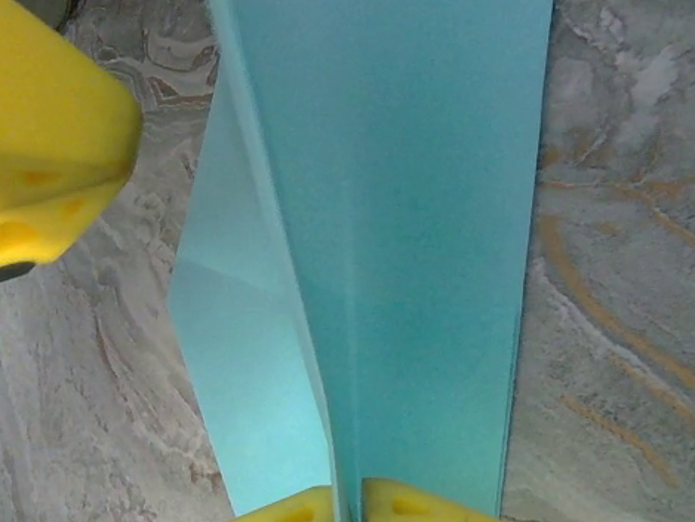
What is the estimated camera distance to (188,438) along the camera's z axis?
13.4 centimetres

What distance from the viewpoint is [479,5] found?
0.388 ft

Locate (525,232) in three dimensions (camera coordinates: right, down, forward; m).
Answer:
(0.030, -0.005, 0.098)

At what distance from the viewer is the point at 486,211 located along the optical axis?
0.105 m

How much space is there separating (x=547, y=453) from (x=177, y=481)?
88 mm

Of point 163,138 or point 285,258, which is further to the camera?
point 163,138

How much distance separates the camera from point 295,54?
14.7cm

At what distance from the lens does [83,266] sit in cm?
18.8

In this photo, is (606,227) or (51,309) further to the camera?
(51,309)

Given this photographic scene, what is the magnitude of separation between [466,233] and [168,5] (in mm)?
151

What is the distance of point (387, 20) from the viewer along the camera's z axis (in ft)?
0.437

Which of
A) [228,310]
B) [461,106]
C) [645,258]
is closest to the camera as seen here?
[645,258]

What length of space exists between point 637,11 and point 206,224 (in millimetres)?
106

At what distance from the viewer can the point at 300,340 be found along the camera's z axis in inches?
4.78

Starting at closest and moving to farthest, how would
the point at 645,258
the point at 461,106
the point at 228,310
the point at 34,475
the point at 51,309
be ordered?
the point at 645,258, the point at 461,106, the point at 228,310, the point at 34,475, the point at 51,309

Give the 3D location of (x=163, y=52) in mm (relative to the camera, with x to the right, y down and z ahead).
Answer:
(-60, -68, 194)

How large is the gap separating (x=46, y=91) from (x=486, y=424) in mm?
86

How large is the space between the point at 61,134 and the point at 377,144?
61 mm

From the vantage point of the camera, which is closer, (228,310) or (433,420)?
(433,420)

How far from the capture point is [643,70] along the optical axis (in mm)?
94

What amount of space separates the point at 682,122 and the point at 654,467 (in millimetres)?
51

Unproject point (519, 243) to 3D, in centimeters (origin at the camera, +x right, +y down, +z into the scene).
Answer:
(2.9, -0.3, 9.9)

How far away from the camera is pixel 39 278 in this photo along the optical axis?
205mm
